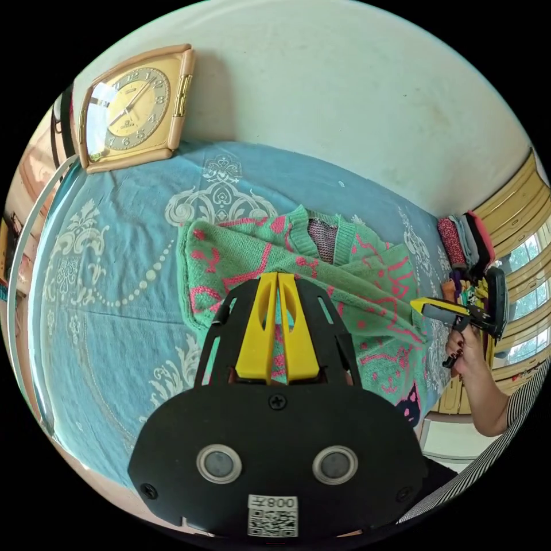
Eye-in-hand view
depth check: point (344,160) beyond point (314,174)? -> yes
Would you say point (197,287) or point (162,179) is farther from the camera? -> point (162,179)
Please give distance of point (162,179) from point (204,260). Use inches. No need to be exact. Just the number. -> 12
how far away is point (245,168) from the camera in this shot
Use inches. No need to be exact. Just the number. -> 15
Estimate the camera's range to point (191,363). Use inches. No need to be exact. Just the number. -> 9
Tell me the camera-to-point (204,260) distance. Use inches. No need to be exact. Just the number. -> 9
